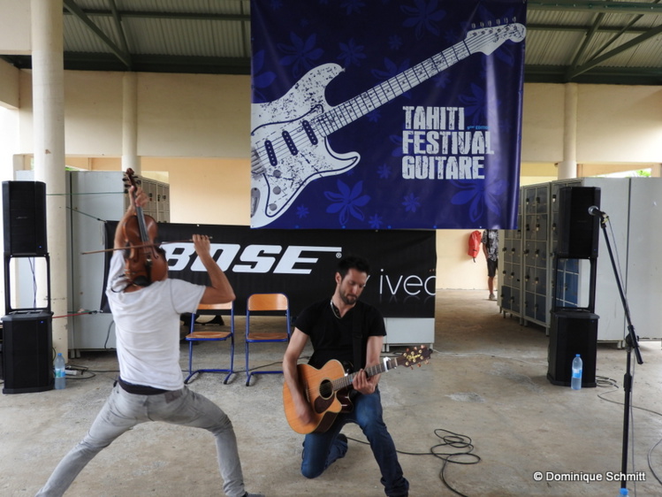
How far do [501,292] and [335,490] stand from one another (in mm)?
7668

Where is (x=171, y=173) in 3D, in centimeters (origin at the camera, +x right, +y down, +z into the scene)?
(-386, -181, 1314)

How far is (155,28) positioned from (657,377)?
947cm

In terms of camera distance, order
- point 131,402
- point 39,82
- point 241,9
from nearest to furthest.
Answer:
point 131,402 < point 39,82 < point 241,9

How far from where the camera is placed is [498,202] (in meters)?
6.73

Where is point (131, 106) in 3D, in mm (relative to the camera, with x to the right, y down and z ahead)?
(-3658, -2598, 9922)

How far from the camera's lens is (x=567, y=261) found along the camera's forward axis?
316 inches

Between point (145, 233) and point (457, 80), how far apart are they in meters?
5.09

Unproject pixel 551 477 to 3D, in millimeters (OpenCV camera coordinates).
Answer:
(1533, 1585, 3760)

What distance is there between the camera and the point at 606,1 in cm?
791

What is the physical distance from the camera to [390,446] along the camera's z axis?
3.28 metres

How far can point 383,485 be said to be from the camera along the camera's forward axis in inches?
139

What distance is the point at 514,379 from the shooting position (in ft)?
20.3

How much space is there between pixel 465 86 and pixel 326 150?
188cm

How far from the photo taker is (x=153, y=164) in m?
13.1

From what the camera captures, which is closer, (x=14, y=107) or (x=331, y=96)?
(x=331, y=96)

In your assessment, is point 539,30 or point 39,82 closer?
point 39,82

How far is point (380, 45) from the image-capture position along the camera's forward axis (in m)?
6.55

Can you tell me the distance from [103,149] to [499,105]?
279 inches

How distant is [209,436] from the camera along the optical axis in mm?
4414

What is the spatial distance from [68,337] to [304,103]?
13.7 feet

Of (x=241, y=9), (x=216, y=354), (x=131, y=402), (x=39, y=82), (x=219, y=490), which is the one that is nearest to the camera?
(x=131, y=402)

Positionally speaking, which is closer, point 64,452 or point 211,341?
point 64,452
